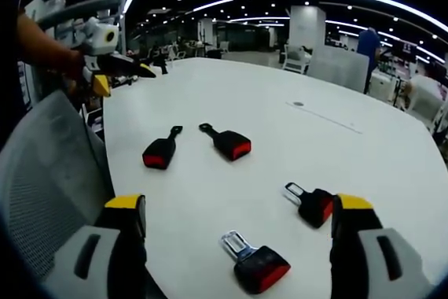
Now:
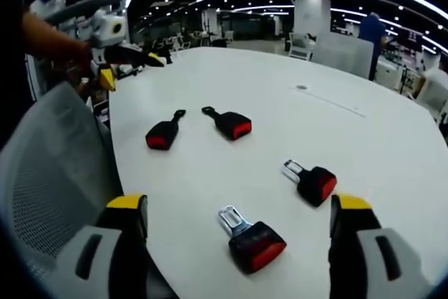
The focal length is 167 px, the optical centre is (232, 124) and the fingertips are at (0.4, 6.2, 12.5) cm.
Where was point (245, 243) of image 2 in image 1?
[250, 267]
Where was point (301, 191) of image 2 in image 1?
[302, 213]
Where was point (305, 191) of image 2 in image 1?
[306, 213]
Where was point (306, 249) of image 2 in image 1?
[308, 268]
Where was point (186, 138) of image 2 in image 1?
[184, 157]
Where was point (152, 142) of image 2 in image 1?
[149, 161]
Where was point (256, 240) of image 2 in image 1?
[261, 264]
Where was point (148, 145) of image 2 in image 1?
[145, 163]
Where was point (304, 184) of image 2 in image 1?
[305, 206]
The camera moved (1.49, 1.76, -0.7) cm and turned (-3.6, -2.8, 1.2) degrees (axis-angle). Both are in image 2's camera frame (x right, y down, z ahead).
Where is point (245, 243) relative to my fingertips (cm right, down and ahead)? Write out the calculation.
In image 1: (250, 267)
Lens distortion: too large to triangulate
Depth by eye ≈ 13.3 cm
Right of the camera ≈ 1.2 cm
Down from the camera ≈ 11.8 cm
From the fingertips = (right, down, depth) - fingertips = (1.2, 11.8, 13.3) - (0.4, 6.2, 12.5) = (0.8, 5.6, 0.8) cm
If I closed now, would that point be between the fingertips? no
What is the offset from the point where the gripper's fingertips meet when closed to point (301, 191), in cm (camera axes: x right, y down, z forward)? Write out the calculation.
In image 1: (302, 213)
Lens distortion: too large to triangulate
Depth by eye ≈ 20.3 cm
Right of the camera ≈ 9.5 cm
Down from the camera ≈ 9.3 cm
From the fingertips = (right, down, depth) - fingertips = (9.5, 9.3, 20.3) - (0.4, 6.2, 12.5) = (9.1, 3.1, 7.8) cm
If I closed now, would that point be between the fingertips? no
